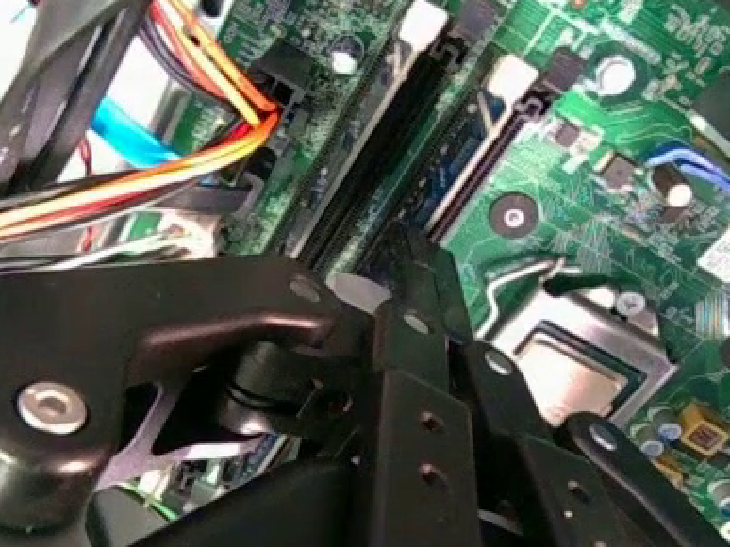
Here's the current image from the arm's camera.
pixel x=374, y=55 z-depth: 0.163 m
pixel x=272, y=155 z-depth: 0.167 m
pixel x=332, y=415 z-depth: 0.113 m
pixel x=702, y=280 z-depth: 0.189 m
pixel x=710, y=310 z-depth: 0.193 m
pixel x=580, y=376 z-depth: 0.197 m
